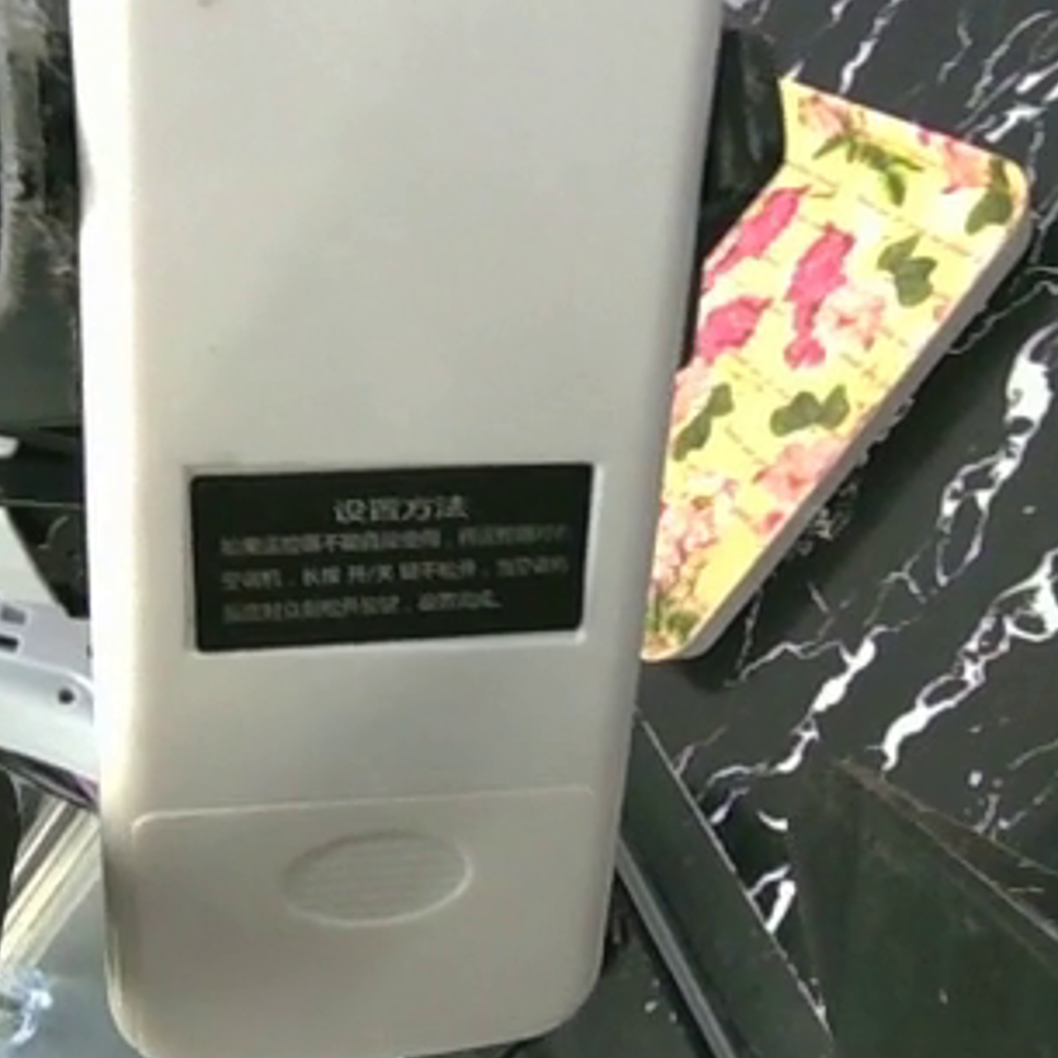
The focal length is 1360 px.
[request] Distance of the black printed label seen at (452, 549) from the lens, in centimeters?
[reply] 11.5 cm
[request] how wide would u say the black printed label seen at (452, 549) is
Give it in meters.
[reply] 0.014 m
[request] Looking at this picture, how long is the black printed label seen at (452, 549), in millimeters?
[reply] 33 mm
